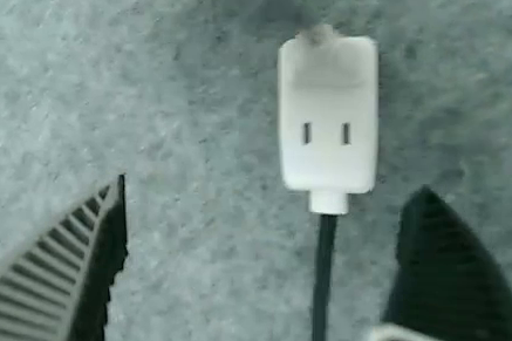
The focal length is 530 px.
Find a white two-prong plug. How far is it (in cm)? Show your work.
Location: (327, 67)
Edge pixels: (328, 26), (328, 213)
Size in the image = 213 - 26 = 187 px
Real size ≈ 6.3 cm
Distance = focal length * real size / size in the image = 530 * 6.3 / 187 = 17.9 cm
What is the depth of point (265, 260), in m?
0.190
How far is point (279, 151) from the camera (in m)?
0.191
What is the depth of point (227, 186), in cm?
19.7
